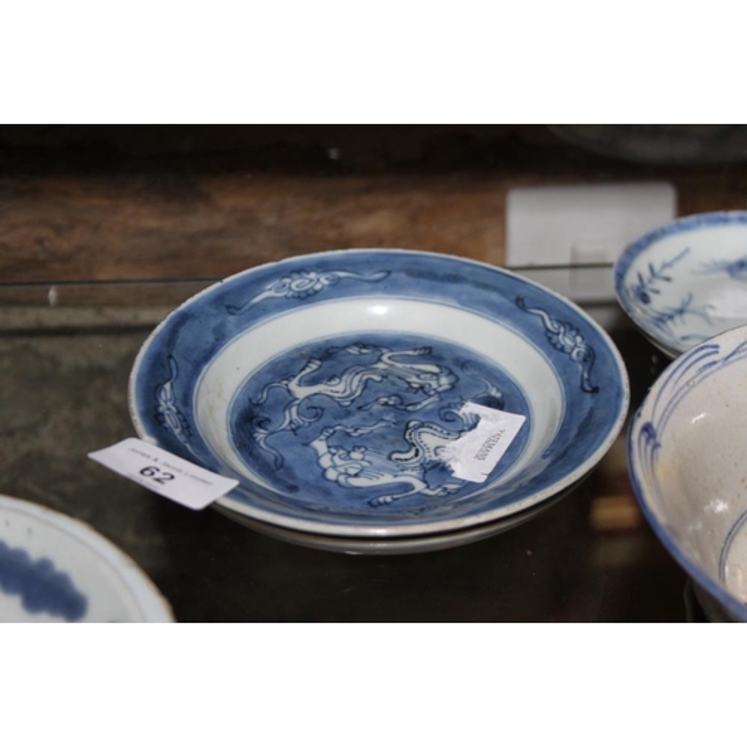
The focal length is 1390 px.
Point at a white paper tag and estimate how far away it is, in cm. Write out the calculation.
Location: (165, 472)
Opposite edges: (91, 451), (224, 493)
Size in pixels = √((224 - 91)² + (493 - 451)²) = 139 px
Actual size ≈ 5.0 cm
Depth = focal length · actual size / size in pixels = 1390 · 5.0 / 139 = 50.0 cm
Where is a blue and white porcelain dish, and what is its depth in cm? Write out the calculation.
Location: (377, 389)
Opposite edges: (130, 389), (628, 393)
Size in pixels = √((628 - 130)² + (393 - 389)²) = 498 px
Actual size ≈ 20.2 cm
Depth = focal length · actual size / size in pixels = 1390 · 20.2 / 498 = 56.4 cm
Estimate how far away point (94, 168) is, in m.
0.634
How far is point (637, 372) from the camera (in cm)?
58.3
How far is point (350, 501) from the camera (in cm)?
51.4
